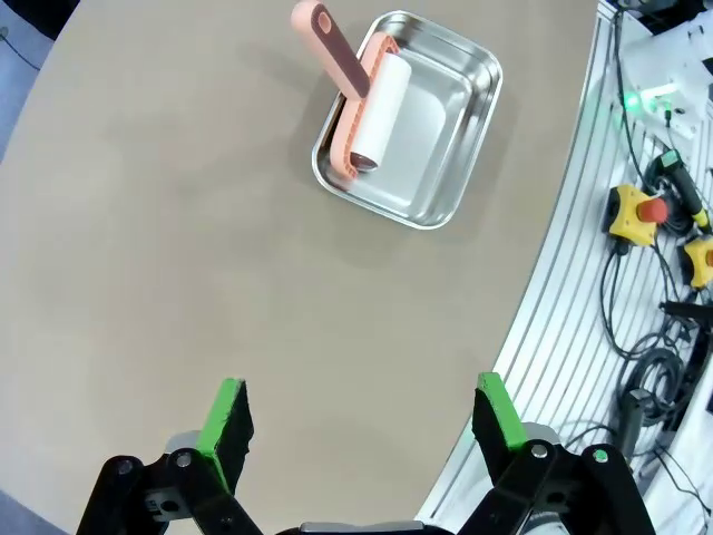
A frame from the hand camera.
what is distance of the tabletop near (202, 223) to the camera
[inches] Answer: That's 14.0 in.
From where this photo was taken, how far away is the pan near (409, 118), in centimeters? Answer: The depth is 37.3 cm.
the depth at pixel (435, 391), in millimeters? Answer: Estimated at 394 mm.
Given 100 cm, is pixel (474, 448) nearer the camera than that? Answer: Yes.
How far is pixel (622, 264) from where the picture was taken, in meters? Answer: Approximately 0.573 m.
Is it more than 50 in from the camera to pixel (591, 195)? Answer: No.
